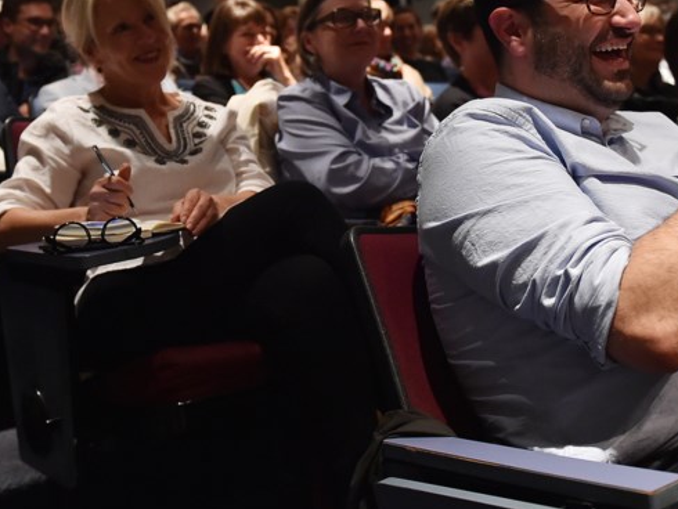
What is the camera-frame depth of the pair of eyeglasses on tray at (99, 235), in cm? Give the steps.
Edge pixels: (43, 239), (143, 230)
Real span across the view ~ 17.9 cm
Apparent span = sqrt((143 - 43)**2 + (239 - 230)**2) = 100 px
Focal length ~ 1000 px
Depth = focal length * real span / apparent span = 1000 * 17.9 / 100 = 179.0 cm
